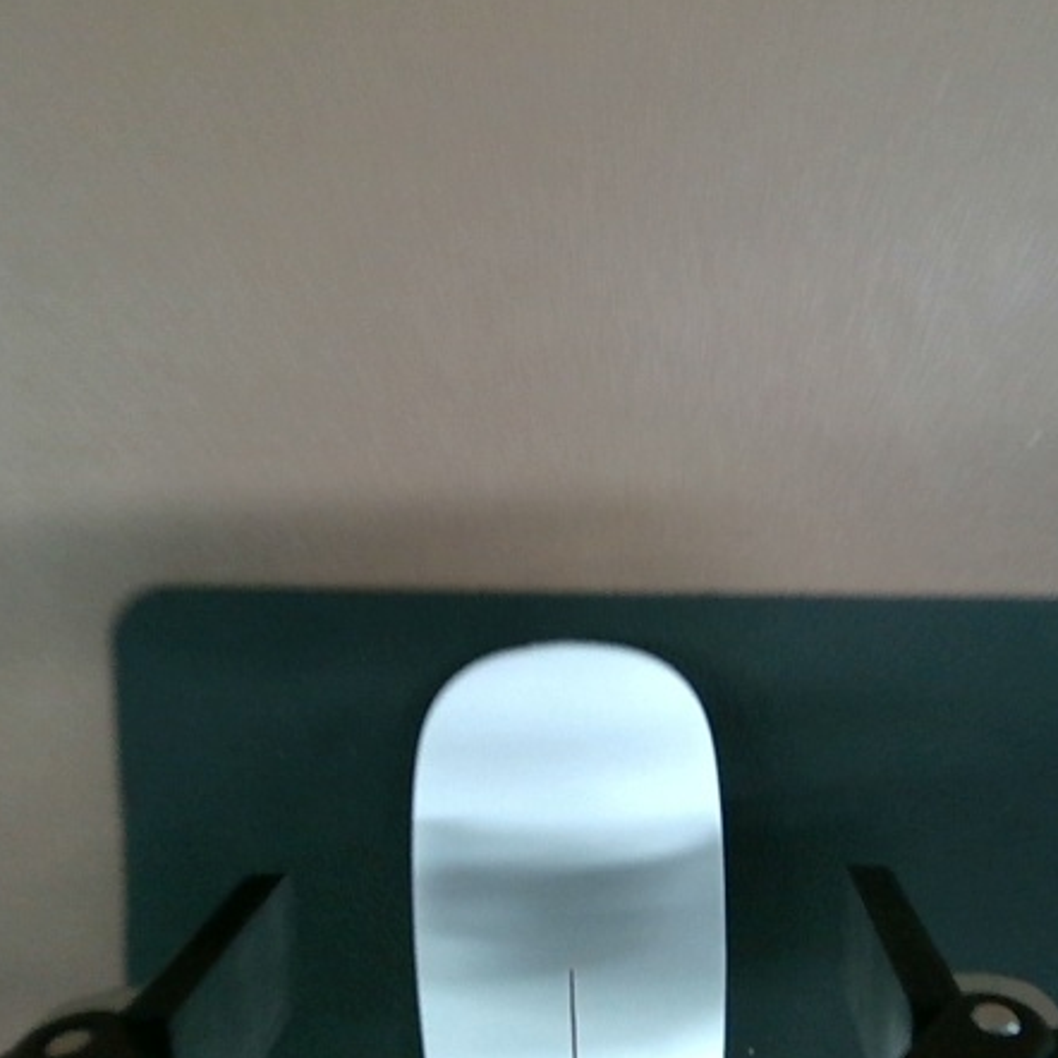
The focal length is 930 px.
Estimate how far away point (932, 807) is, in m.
0.19
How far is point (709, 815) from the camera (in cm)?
17.5
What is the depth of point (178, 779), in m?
0.19
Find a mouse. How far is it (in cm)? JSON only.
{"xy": [570, 874], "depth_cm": 17.2}
